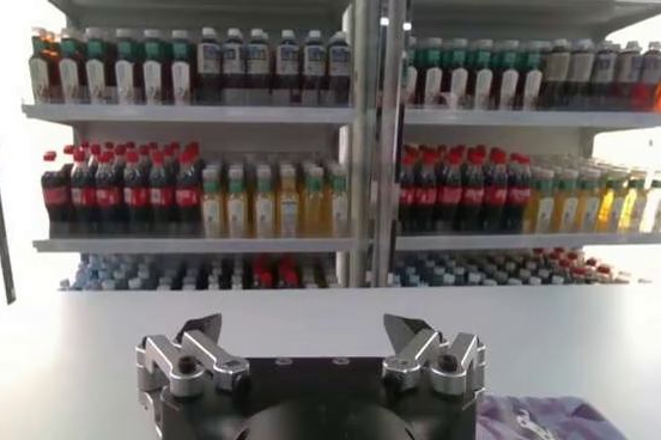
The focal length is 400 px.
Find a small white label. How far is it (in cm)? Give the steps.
Position in the image: (153, 80)
Opposite edges: (151, 61), (154, 104)
Size in pixels = √((154 - 151)² + (104 - 61)²) = 43 px
Physical size ≈ 10.8 cm
Depth = focal length · physical size / size in pixels = 400 · 10.8 / 43 = 100.5 cm
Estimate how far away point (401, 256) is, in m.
1.389
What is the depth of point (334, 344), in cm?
44.7
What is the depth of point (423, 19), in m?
1.311
